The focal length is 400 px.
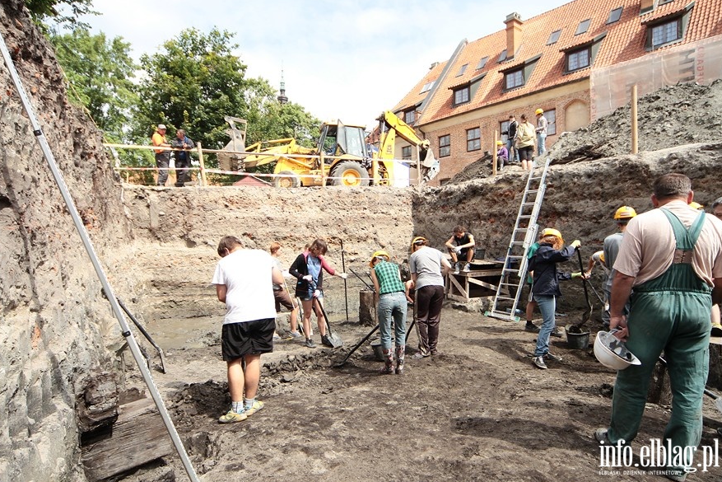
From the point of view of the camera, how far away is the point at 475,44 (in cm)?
2923

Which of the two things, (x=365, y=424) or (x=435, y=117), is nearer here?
(x=365, y=424)

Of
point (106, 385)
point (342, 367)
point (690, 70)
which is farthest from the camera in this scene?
point (690, 70)

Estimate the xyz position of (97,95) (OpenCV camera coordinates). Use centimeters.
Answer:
(-1584, -872, 2369)

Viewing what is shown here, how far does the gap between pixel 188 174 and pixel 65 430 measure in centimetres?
1135

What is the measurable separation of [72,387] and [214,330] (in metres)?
6.07

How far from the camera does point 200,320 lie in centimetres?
1009

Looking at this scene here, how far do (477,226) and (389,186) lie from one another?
352cm

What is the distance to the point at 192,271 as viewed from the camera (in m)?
10.6

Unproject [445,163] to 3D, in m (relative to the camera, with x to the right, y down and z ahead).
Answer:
(5.52, -5.05, 25.79)

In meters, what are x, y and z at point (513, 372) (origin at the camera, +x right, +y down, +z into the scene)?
(1.97, 1.70, 5.13)

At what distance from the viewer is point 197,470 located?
3.22 m

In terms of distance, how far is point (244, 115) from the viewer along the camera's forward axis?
22.9 metres

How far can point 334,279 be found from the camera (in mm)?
11703

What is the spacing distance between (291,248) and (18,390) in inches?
369

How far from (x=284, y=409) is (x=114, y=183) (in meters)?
6.56

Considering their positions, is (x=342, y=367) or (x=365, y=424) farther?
(x=342, y=367)

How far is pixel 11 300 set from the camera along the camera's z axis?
8.30 feet

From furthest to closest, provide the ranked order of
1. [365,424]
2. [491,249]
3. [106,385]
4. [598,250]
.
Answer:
[491,249]
[598,250]
[365,424]
[106,385]

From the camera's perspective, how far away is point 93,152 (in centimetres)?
629

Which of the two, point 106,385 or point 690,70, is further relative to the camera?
point 690,70

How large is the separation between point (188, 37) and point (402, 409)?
24653 millimetres

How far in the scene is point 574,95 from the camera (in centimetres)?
2041
